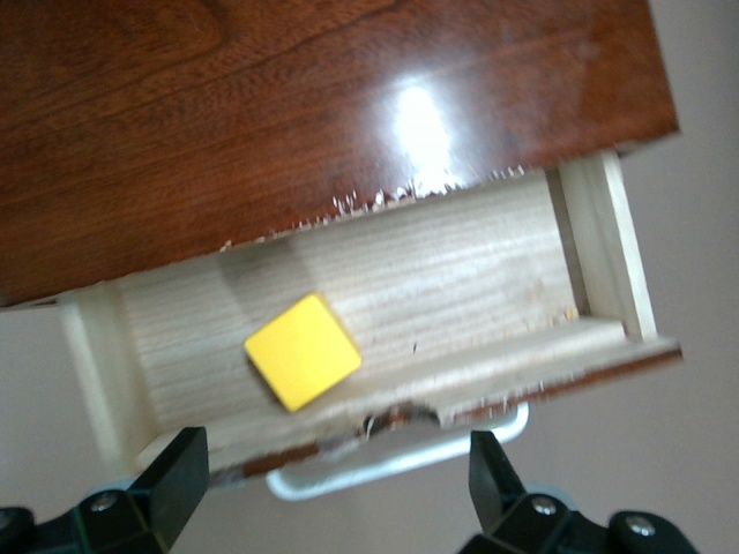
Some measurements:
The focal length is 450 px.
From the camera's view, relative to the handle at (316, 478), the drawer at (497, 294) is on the right.
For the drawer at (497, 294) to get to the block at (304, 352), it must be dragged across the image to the left.
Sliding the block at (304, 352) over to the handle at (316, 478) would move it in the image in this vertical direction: down.
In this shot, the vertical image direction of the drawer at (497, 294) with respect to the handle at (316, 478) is up.
